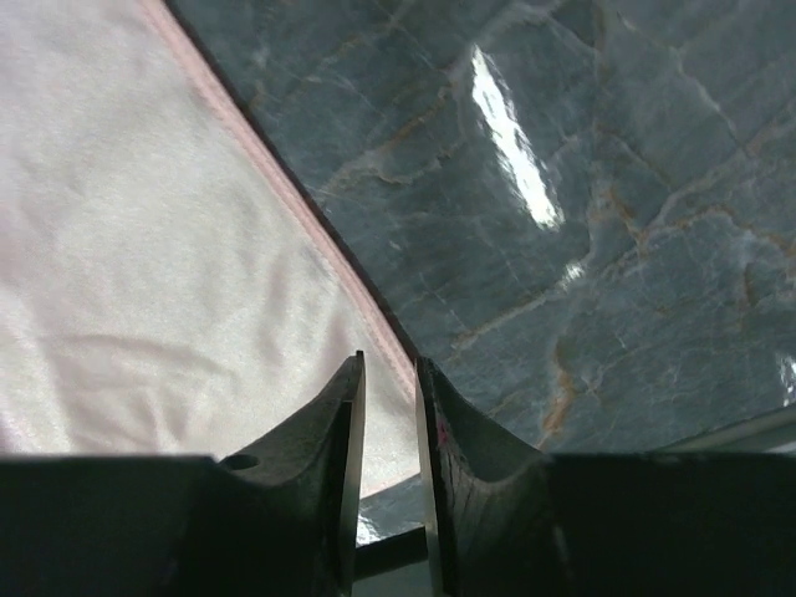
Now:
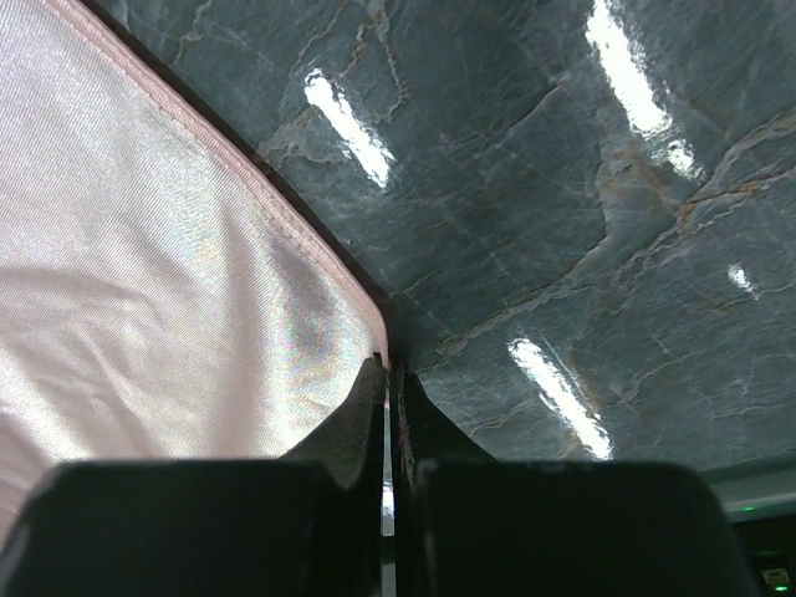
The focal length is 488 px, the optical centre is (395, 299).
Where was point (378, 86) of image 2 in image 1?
[446, 130]
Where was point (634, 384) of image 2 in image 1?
[599, 375]
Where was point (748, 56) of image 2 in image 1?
[681, 138]
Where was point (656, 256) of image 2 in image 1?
[621, 270]
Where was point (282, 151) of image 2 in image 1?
[362, 170]
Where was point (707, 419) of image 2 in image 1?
[648, 405]
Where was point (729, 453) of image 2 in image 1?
[663, 435]
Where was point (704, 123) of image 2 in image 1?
[656, 178]
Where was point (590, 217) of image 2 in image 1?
[580, 237]
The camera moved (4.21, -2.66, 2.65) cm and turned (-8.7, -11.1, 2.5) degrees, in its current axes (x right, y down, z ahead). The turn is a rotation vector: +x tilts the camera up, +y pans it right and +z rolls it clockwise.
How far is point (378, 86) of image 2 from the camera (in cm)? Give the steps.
Same point in image 1: (446, 130)
Lens distortion: small
Corrected for the turn = (446, 130) rotated by (8.7, 11.1, -2.5) degrees = (542, 28)
Disparity in x = 542 - 378 = 164 px
Pixels from centre = 542 - 395 = 147 px
Depth = (focal length × move right - pixels from centre × move ahead) / disparity = (488 × 4.21 - 147 × 2.65) / 164 = (2054.48 - 389.55) / 164 = 1664.93 / 164 = 10.2 cm
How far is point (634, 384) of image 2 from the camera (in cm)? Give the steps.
Same point in image 1: (599, 375)
Lens distortion: small
Corrected for the turn = (599, 375) rotated by (8.7, 11.1, -2.5) degrees = (720, 292)
Disparity in y = 292 - 384 = -92 px
Pixels from centre = 292 - 299 = -7 px
Depth = (focal length × move down - pixels from centre × move ahead) / disparity = (488 × (-2.66) - (-7) × 2.65) / (-92) = (-1298.08 - (-18.55)) / (-92) = -1279.53 / (-92) = 13.9 cm
